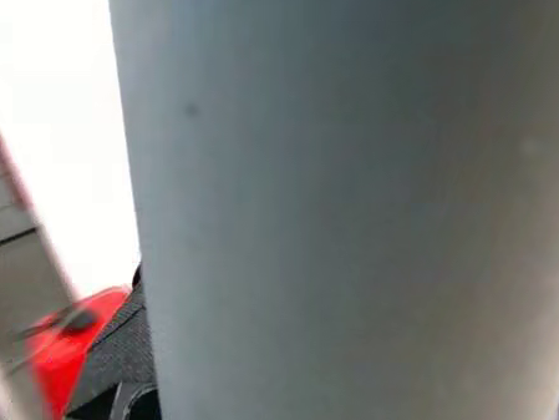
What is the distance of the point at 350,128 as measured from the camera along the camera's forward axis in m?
0.041

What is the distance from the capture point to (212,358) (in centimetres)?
5.4

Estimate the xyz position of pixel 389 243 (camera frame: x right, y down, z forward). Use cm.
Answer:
(0.9, 0.3, 4.5)

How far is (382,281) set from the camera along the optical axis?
4.6cm

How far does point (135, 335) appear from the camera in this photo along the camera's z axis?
6.6cm

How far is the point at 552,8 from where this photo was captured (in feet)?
0.125

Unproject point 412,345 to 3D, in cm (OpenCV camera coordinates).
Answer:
(1.3, 1.3, 4.9)

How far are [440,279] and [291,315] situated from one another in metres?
0.014

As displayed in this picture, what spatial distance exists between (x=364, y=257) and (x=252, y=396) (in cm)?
2.1

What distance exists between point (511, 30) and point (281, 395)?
0.040 m

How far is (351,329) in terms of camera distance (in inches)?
1.91

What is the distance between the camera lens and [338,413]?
0.175 feet

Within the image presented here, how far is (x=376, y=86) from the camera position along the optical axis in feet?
0.130

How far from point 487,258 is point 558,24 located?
0.020 meters

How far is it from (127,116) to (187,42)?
13mm

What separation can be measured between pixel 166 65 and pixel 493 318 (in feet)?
0.126

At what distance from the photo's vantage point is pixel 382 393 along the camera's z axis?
52 mm

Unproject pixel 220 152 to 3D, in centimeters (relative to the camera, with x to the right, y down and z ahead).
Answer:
(-0.5, -0.5, 4.5)
